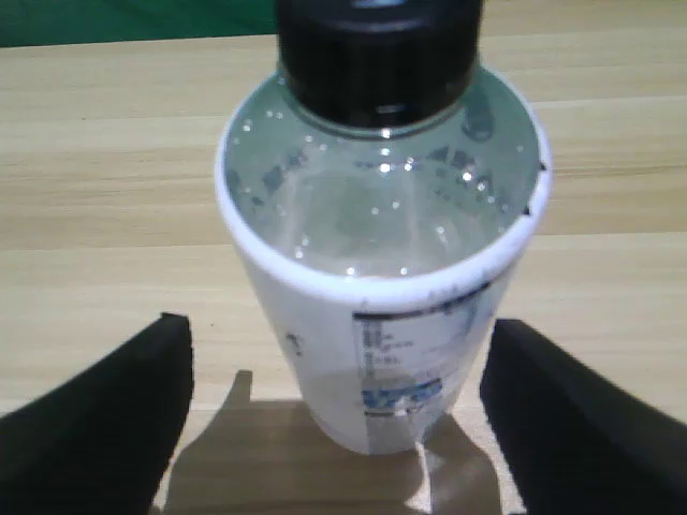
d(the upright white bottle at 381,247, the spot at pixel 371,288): 0.007 meters
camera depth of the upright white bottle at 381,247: 0.085 meters
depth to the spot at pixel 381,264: 0.085 meters
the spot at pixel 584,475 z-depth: 0.080 meters
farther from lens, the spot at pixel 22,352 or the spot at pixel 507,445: The spot at pixel 22,352
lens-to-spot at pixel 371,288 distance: 0.086 meters
